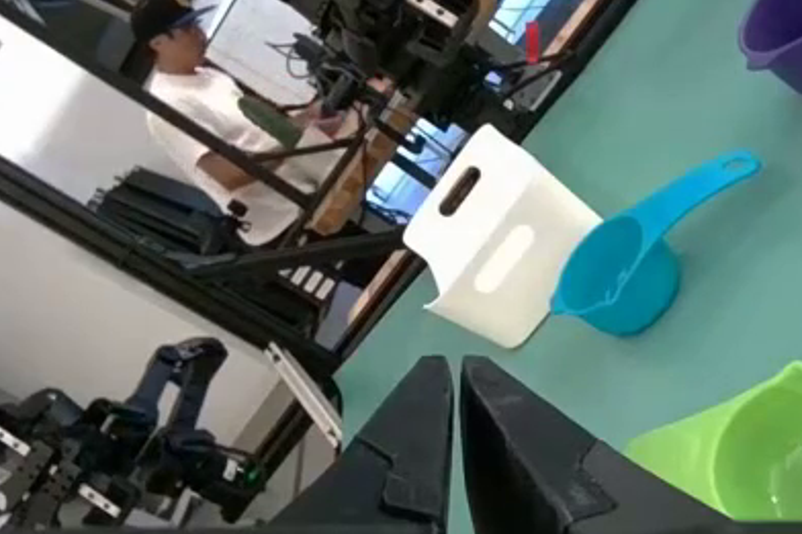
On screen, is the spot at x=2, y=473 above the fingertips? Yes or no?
No.
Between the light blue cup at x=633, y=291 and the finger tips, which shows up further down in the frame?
The finger tips are further down in the frame.
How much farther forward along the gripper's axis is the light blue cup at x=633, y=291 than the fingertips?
Something like 26 centimeters.
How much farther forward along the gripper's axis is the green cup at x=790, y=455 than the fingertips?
Something like 12 centimeters.
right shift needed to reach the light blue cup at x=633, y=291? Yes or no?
yes
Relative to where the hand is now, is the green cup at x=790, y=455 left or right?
The green cup at x=790, y=455? right.
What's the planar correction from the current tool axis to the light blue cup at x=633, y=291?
It's 12 centimeters to the right and 8 centimeters down in the gripper's frame.
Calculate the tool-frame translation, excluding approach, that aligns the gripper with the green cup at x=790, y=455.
The alignment correction needed for the green cup at x=790, y=455 in gripper coordinates is 14 centimeters to the right and 10 centimeters down.
